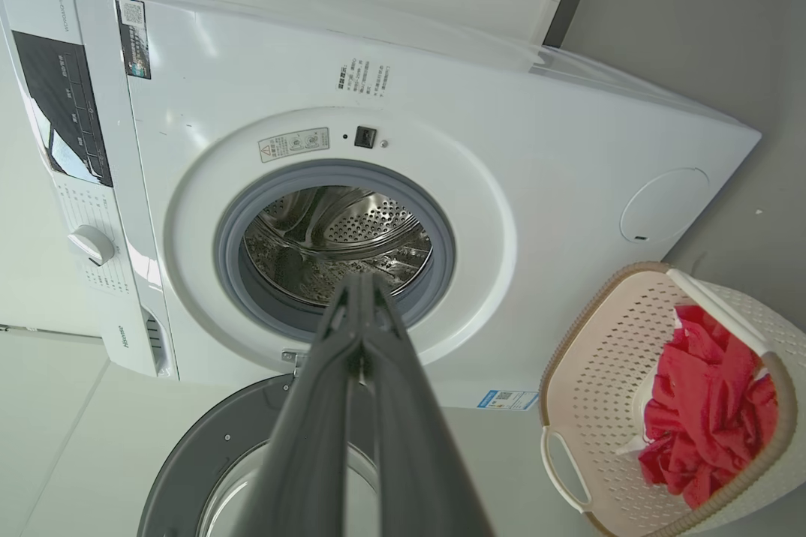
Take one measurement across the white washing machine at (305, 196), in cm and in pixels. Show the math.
Actual size ~ 81.9 cm
Edge pixels: (51, 176), (687, 227)
Size in pixels = sqrt((687 - 51)**2 + (227 - 176)**2) = 638 px
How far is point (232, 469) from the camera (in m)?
0.56
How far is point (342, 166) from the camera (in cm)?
43.9
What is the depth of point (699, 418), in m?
0.38
